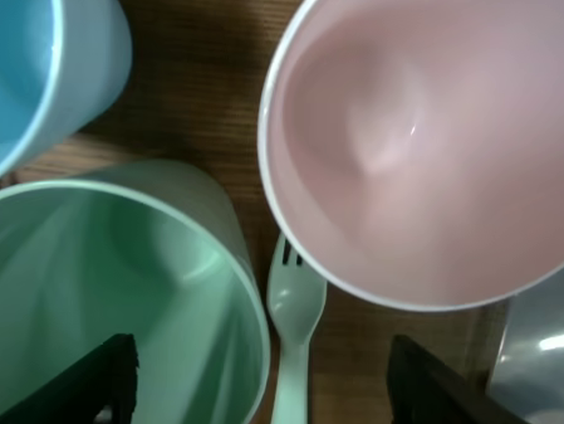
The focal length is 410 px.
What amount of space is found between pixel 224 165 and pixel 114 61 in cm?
6.1

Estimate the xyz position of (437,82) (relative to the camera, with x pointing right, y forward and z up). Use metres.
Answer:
(0.053, 0.141, 0.044)

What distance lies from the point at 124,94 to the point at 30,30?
3.8 centimetres

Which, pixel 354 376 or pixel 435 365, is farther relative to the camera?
pixel 354 376

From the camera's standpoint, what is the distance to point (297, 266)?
174 millimetres

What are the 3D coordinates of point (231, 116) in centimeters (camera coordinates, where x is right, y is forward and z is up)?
(-2.0, 15.8, 3.7)

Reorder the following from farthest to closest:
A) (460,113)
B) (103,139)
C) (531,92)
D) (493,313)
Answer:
1. (493,313)
2. (103,139)
3. (460,113)
4. (531,92)

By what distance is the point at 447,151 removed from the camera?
0.448 ft

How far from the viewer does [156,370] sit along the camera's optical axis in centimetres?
13.3

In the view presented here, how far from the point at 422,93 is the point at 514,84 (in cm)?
4.8

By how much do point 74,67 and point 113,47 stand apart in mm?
36

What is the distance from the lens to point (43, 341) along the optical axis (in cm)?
11.4

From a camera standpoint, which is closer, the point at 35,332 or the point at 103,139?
the point at 35,332

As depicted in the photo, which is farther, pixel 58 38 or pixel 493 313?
pixel 493 313

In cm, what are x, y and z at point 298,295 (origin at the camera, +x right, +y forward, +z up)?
(0.7, 17.6, -3.5)

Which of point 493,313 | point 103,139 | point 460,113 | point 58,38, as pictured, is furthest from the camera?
point 493,313

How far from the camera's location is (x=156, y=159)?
15.9 centimetres

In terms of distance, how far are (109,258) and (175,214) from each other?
3.38 inches

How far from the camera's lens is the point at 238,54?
0.498 ft

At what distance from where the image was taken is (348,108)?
157mm

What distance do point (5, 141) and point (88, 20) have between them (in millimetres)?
62

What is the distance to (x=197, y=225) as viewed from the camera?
0.263 ft

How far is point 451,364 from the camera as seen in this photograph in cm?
19.9
